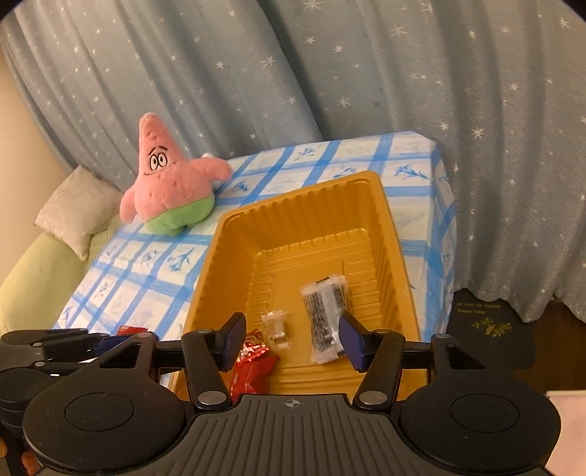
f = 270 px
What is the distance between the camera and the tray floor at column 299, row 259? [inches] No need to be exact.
14 in
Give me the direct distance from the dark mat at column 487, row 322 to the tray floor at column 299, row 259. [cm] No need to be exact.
92 cm
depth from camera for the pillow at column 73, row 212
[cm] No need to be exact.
106 cm
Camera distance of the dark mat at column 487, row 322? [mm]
830 mm
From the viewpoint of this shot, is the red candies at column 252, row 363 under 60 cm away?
yes
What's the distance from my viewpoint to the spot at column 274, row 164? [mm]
603 mm
